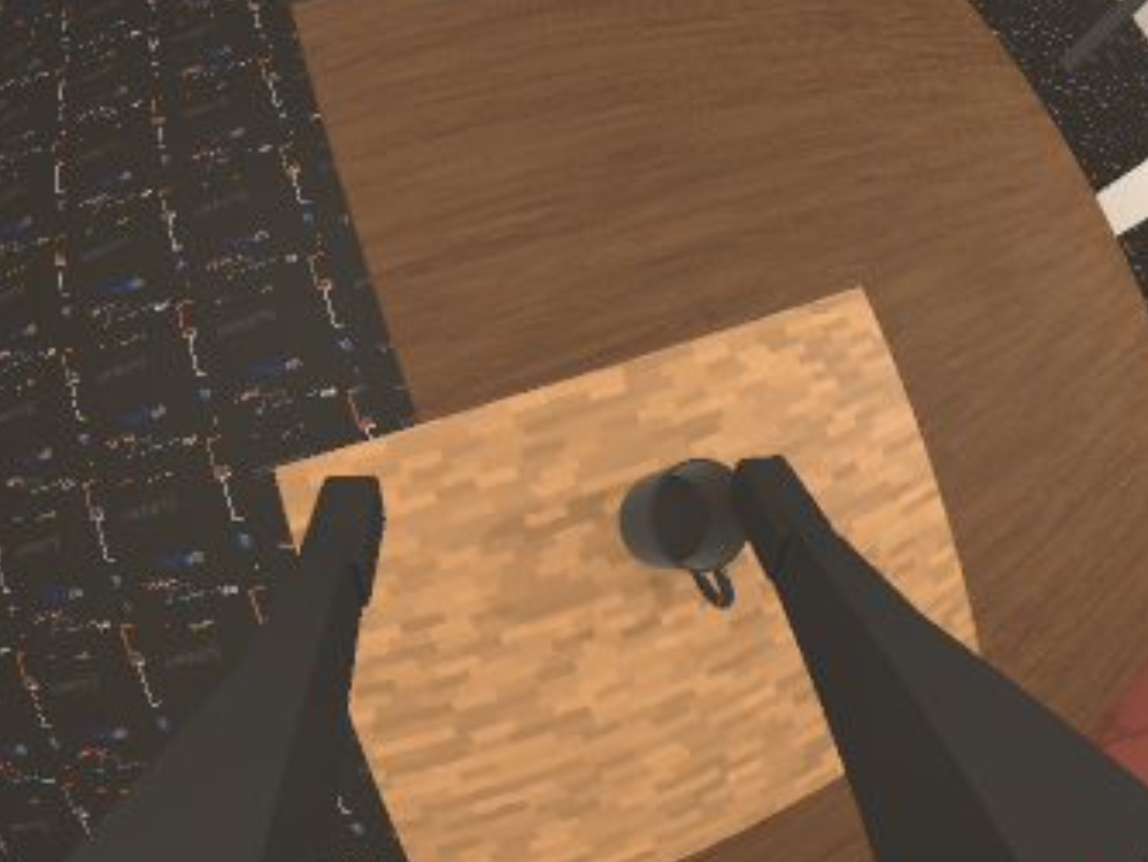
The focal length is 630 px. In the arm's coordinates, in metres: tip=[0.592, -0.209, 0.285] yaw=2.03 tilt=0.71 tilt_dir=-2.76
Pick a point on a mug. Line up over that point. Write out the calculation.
Mug: at (684, 525)
Going straight down, the gripper lands at: (481, 529)
Gap right in the picture ≈ 0.158 m
Gap up in the picture ≈ -0.008 m
Picture right, in the arm's axes = (cos(yaw), sin(yaw)) = (cos(2.03), sin(2.03)) = (-0.443, 0.896)
Picture up, in the arm's axes = (-sin(yaw), cos(yaw)) = (-0.896, -0.443)
Move = gap right × picture right + gap up × picture up = 0.158 × (-0.443, 0.896) + (-0.008) × (-0.896, -0.443) = (-0.063, 0.145) m
Goal = tip + move = (0.592, -0.209) + (-0.063, 0.145) = (0.529, -0.064) m
Distance to move = √((-0.063)² + 0.145²) = 0.158 m
Lined up before the move (within 0.02 m)? 0.158 ≥ 0.02, so no
